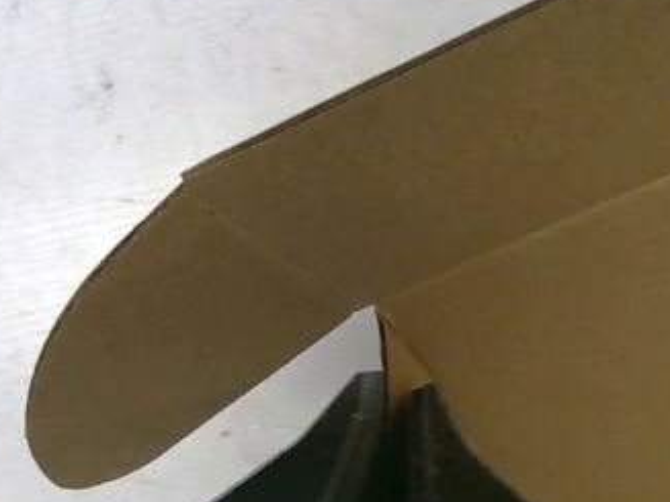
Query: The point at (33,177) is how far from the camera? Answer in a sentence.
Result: From the viewpoint of this photo, the point at (33,177) is 0.328 meters away.
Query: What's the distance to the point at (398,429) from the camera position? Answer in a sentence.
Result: The point at (398,429) lies at roughly 0.122 meters from the camera.
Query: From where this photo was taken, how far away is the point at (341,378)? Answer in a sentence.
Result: Relative to the camera, the point at (341,378) sits at a depth of 0.327 meters.
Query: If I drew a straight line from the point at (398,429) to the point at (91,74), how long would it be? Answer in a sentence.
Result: The straight-line distance between the point at (398,429) and the point at (91,74) is 0.254 meters.
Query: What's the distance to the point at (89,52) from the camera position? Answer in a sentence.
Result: Along the camera's viewing axis, the point at (89,52) is 0.333 meters out.
